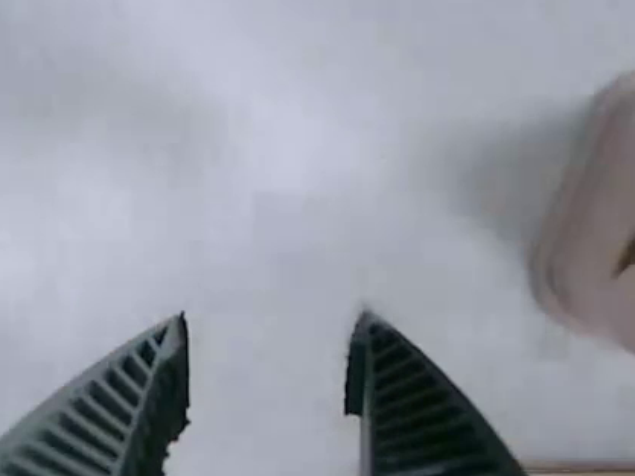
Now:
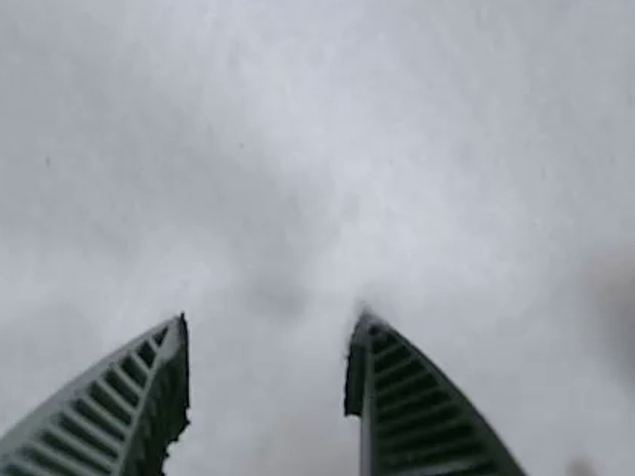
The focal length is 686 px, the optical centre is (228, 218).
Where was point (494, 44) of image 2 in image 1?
out of view
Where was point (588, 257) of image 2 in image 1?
[440, 136]
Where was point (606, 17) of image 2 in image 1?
out of view
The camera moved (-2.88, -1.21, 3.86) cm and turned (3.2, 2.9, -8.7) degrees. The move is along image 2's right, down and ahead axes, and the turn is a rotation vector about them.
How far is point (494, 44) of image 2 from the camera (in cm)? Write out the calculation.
Same point in image 1: out of view, so can't triangulate
Depth by eye ≈ 14.6 cm
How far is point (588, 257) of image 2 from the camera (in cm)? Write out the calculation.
Same point in image 1: (440, 136)
Lens distortion: small
Without the rotation = (440, 136) rotated by (-3.2, -2.9, 8.7) degrees = (409, 205)
Parallax in x = 409 - 588 = -179 px
Pixels from centre = 409 - 228 = 181 px
Depth = (focal length * move right - pixels from centre * move ahead) / parallax = (686 * (-2.88) - 181 * 3.86) / (-179) = (-1975.68 - 698.66) / (-179) = -2674.34 / (-179) = 14.9 cm
